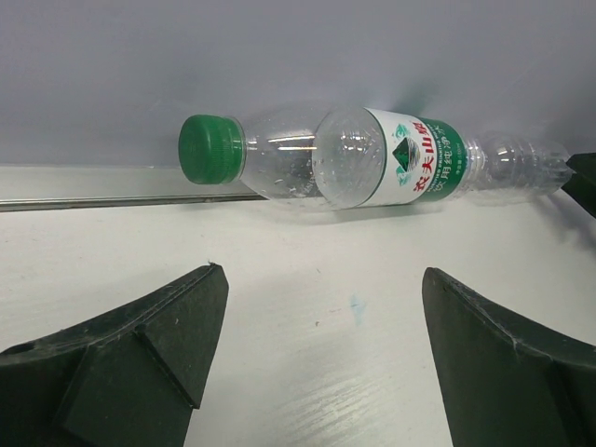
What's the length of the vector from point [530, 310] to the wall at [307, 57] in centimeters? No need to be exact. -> 27 centimeters
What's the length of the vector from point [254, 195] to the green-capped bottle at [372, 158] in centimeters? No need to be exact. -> 7 centimeters
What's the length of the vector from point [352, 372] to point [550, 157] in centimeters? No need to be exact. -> 35 centimeters
